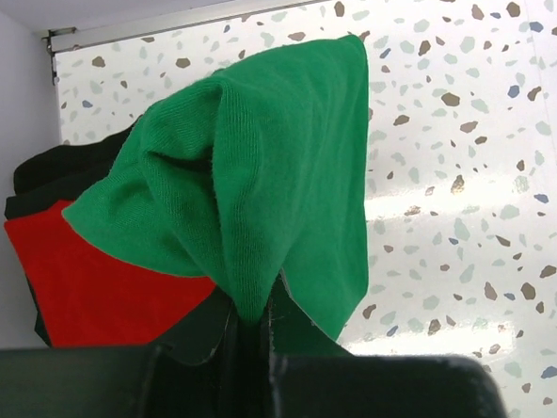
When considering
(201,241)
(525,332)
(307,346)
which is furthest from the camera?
(525,332)

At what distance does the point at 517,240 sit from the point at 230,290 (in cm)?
41.5

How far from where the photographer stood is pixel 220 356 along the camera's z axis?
0.060 meters

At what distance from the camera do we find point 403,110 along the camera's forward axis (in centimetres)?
43.2

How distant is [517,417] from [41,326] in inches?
21.50

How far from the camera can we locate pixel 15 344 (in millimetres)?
400

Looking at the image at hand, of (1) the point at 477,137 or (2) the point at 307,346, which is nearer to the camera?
(2) the point at 307,346

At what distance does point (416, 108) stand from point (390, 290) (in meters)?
0.214

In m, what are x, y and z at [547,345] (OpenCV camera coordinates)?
(0.294, 0.150, 0.398)

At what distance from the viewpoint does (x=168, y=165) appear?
105 millimetres

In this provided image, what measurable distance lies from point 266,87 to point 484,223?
0.382 meters

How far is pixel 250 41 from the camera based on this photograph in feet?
1.505

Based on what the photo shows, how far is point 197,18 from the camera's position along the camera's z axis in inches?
18.47

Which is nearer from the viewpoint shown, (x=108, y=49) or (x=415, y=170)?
(x=415, y=170)

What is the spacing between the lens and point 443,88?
0.429m

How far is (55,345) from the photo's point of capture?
362mm

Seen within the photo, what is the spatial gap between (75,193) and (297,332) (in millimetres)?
371

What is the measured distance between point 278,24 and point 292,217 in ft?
1.332

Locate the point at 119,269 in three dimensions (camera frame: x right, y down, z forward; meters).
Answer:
(-0.152, 0.058, 0.350)

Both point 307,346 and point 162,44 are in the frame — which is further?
point 162,44

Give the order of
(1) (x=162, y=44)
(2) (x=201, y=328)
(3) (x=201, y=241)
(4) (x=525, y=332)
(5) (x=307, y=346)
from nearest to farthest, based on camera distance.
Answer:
(5) (x=307, y=346) < (2) (x=201, y=328) < (3) (x=201, y=241) < (4) (x=525, y=332) < (1) (x=162, y=44)

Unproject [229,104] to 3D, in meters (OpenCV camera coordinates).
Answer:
(-0.014, -0.029, 0.101)

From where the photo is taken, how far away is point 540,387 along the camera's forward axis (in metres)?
0.395
